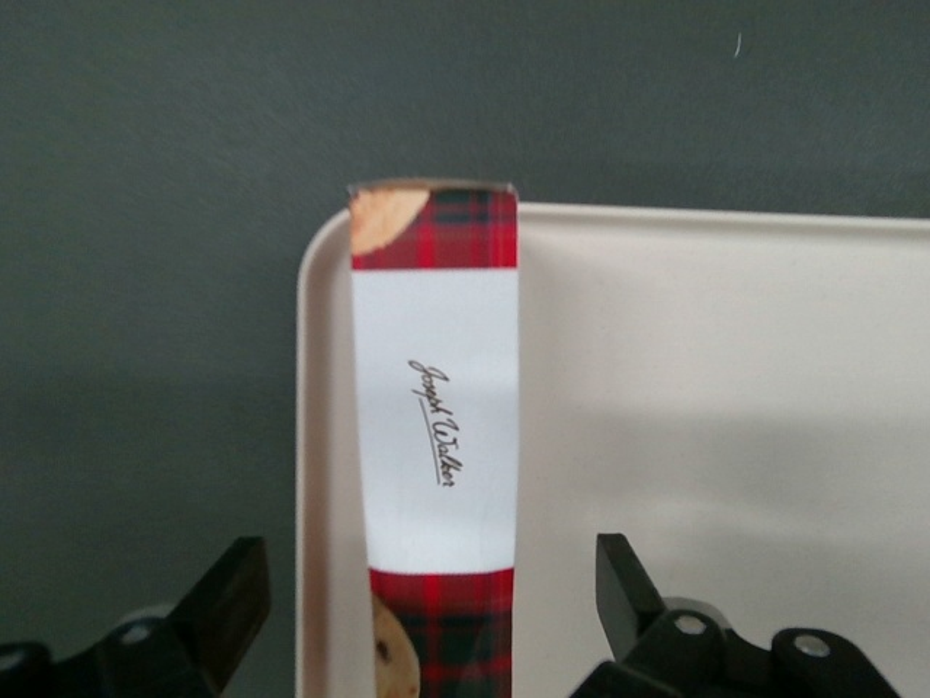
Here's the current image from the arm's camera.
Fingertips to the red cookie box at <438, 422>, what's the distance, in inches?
2.1in in a straight line.

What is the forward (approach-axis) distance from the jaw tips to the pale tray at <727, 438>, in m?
The pale tray at <727, 438> is 0.050m ahead.

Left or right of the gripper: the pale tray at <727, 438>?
Right!

